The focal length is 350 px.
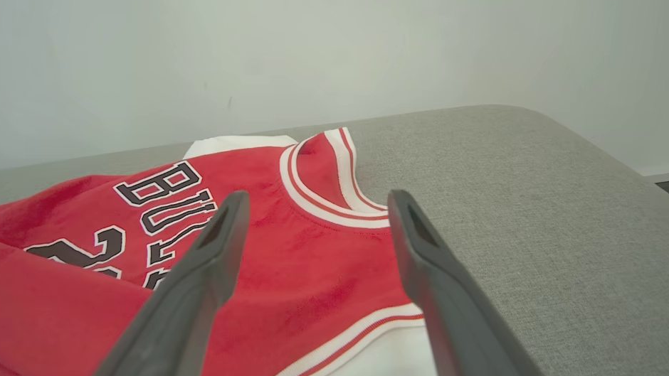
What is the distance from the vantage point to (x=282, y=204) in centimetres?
26.5

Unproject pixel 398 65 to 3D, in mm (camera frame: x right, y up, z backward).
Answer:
(103, 197, -551)

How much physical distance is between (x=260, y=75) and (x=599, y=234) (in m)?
0.479

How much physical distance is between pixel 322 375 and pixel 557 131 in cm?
36.6

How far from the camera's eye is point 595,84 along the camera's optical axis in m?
0.583

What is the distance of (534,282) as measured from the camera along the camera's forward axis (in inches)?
8.52

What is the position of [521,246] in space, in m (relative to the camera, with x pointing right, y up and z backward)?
(0.126, -0.040, -0.239)

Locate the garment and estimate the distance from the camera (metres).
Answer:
(89, 279), 0.212 metres

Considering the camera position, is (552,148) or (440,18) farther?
(440,18)

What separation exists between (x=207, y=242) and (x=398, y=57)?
52.6cm

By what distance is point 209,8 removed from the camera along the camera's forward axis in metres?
0.490

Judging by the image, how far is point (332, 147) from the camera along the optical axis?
28.7 centimetres

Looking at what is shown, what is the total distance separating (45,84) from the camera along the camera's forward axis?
0.532 m

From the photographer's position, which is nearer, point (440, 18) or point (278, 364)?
point (278, 364)

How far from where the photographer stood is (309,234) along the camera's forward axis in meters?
0.245

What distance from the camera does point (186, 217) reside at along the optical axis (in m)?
0.267

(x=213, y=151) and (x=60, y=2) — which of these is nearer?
(x=213, y=151)

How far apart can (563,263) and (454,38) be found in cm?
41.9
